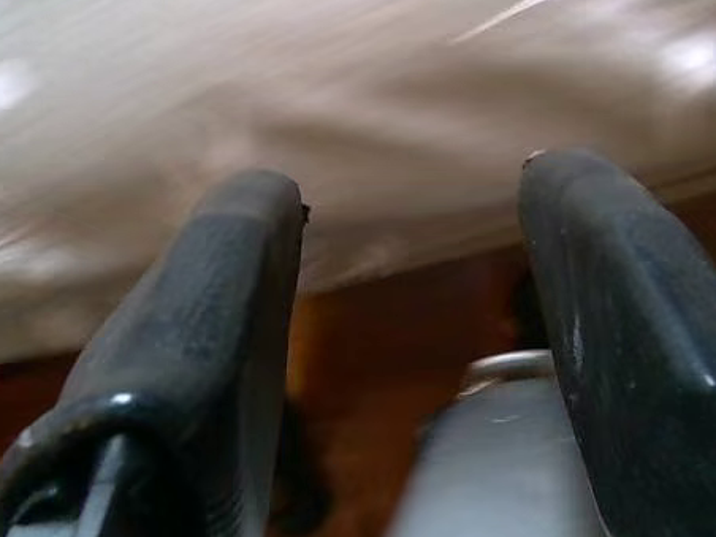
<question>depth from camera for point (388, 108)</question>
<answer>About 24.2 cm from the camera.</answer>
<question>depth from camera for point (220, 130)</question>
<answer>About 25.9 cm from the camera.</answer>
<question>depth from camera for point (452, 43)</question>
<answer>About 22.4 cm from the camera.</answer>
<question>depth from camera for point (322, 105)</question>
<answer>About 24.6 cm from the camera.</answer>
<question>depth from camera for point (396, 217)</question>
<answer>About 27.4 cm from the camera.</answer>
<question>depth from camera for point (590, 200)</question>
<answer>About 7.1 cm from the camera.</answer>
